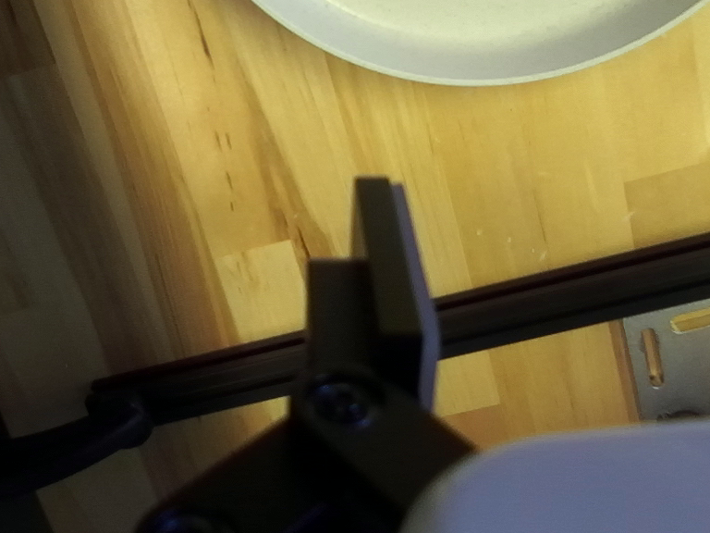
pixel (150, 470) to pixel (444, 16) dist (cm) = 24.7
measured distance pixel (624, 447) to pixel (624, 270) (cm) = 35.8
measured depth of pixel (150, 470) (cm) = 46.3
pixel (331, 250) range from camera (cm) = 42.1
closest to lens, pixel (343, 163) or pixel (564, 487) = pixel (564, 487)
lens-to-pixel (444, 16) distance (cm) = 37.9
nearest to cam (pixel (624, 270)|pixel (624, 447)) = pixel (624, 447)
